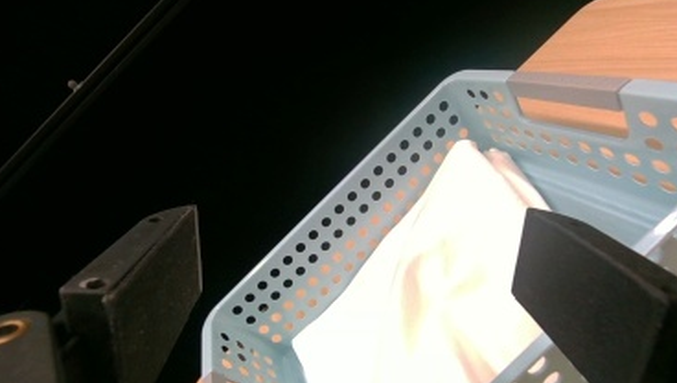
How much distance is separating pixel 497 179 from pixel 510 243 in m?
0.06

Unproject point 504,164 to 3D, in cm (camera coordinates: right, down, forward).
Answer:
(12.9, -2.1, 31.8)

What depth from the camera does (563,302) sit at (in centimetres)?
8.5

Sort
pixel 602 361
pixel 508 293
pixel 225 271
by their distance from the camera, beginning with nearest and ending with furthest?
1. pixel 602 361
2. pixel 508 293
3. pixel 225 271

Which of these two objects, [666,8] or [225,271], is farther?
[225,271]

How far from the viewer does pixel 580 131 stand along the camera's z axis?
0.824ft

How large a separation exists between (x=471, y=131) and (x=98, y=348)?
0.34 metres

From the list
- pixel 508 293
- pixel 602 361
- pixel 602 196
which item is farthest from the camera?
pixel 602 196

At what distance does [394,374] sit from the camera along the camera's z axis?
0.776 ft

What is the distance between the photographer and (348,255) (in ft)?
1.14

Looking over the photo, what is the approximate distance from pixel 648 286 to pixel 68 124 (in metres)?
0.93

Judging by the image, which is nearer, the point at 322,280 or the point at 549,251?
the point at 549,251

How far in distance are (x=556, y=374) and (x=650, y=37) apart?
0.32m

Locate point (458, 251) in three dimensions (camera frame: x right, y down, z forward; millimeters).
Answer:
(78, 39, 264)

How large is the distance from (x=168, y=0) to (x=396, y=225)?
26.76 inches

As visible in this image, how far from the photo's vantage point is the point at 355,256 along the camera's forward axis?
1.150ft

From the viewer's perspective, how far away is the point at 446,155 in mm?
349

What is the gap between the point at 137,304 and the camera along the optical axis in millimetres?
66

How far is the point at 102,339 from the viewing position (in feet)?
0.20

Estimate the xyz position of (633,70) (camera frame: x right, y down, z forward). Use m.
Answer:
(0.234, -0.096, 0.329)

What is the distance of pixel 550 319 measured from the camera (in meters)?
0.09

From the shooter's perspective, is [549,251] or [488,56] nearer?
[549,251]

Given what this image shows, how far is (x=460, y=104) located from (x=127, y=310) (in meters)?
0.32
